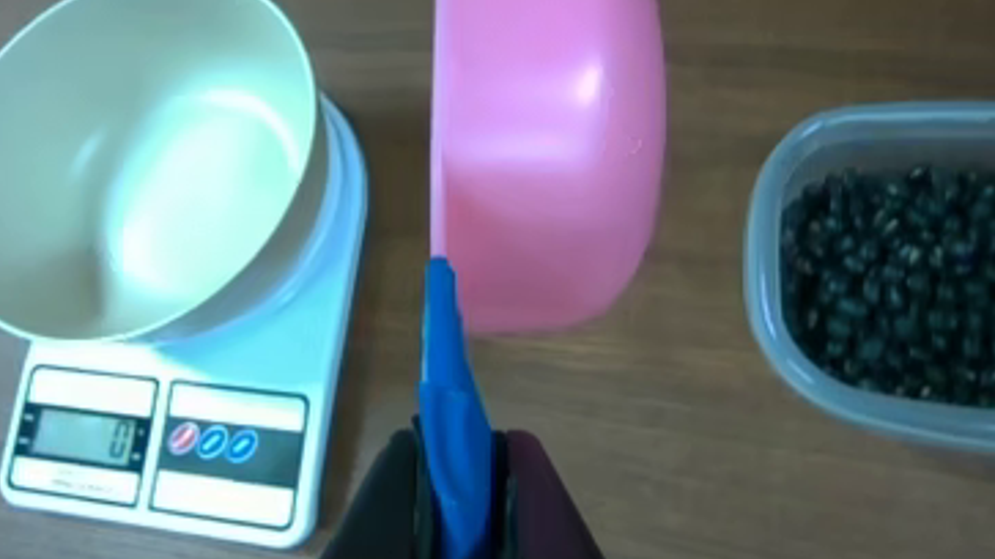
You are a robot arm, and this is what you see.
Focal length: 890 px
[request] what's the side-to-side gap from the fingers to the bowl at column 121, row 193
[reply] 16.7 centimeters to the left
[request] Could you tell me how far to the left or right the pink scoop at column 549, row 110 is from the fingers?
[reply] 1.0 centimeters to the right
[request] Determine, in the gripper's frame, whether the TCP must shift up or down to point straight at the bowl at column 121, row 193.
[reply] down
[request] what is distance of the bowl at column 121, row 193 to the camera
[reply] 42.5 centimeters
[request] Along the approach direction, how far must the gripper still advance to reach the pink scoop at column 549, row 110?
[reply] 3.0 centimeters
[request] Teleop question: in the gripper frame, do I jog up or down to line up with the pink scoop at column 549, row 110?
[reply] up
